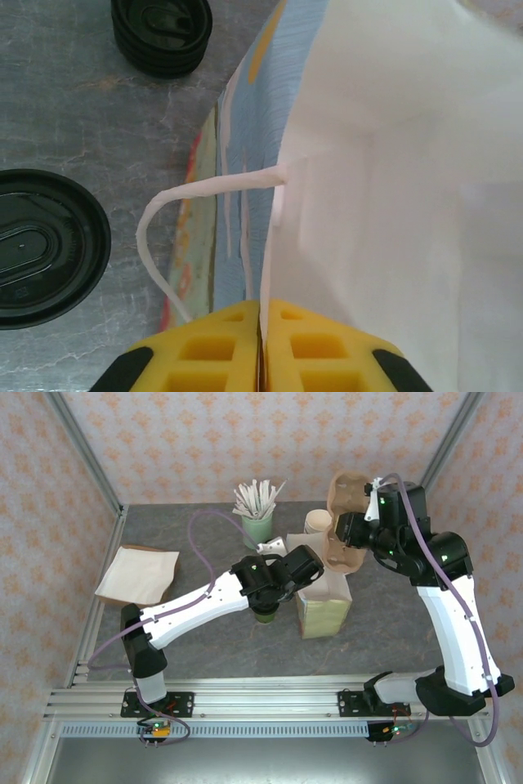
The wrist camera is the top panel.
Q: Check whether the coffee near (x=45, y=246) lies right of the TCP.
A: no
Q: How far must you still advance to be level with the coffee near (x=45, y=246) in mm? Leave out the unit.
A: 76
